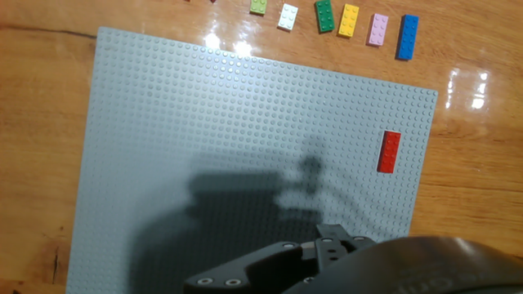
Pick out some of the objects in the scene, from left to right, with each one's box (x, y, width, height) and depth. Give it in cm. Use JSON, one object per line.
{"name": "gray lego baseplate", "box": [67, 28, 370, 266], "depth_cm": 40.9}
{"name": "white lego brick", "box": [278, 4, 20, 27], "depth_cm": 39.8}
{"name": "yellow lego brick", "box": [338, 4, 21, 33], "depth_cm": 40.7}
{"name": "pink lego brick", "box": [367, 14, 21, 33], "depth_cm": 40.9}
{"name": "red lego brick", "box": [378, 131, 23, 42], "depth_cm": 42.6}
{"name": "blue lego brick", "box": [396, 15, 23, 45], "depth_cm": 41.4}

